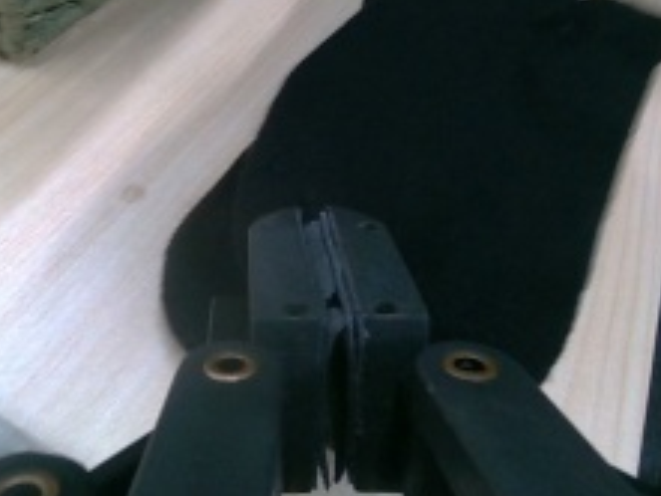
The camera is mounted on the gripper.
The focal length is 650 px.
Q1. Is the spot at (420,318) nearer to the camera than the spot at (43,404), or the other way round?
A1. spot at (420,318)

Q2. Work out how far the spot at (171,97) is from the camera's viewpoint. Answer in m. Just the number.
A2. 0.190

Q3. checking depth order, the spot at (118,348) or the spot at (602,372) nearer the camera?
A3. spot at (118,348)

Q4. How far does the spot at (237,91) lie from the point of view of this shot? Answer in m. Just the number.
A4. 0.201

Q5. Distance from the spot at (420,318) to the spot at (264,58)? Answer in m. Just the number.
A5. 0.156

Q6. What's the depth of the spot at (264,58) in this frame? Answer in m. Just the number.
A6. 0.213

